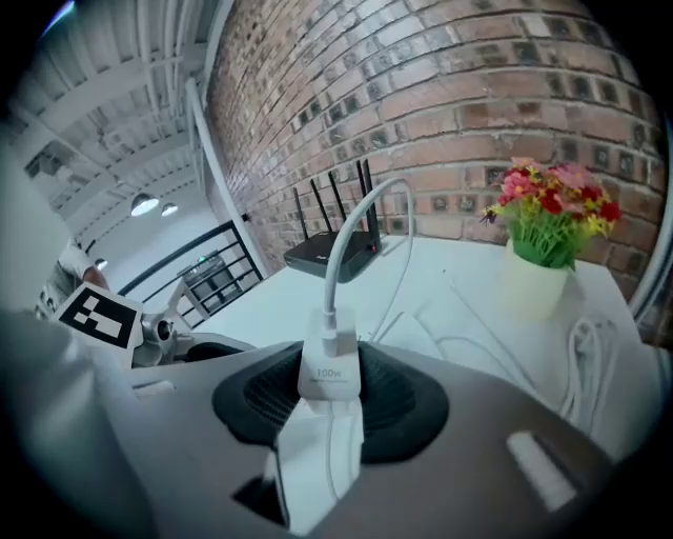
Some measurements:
Estimate the distance between the camera and the surface at (224, 308). (Unit: mm) Format: JSON

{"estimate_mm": 380}

How far from the camera would you say the surface at (344, 277) is? (Unit: mm) Format: JSON

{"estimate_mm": 319}

What's the camera depth reading for the surface at (402, 208)? (Unit: mm) Format: JSON

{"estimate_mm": 395}

Let me know the depth of the surface at (468, 202). (Unit: mm) Format: JSON

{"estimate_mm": 269}

Find the depth of the surface at (416, 296). (Unit: mm) Format: JSON

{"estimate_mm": 237}

Can you tell how far the surface at (429, 352) is from the camera? (Unit: mm) Format: JSON

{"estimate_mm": 157}

What is the distance between the camera and the surface at (407, 291)? (Unit: mm) Format: JSON

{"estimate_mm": 254}

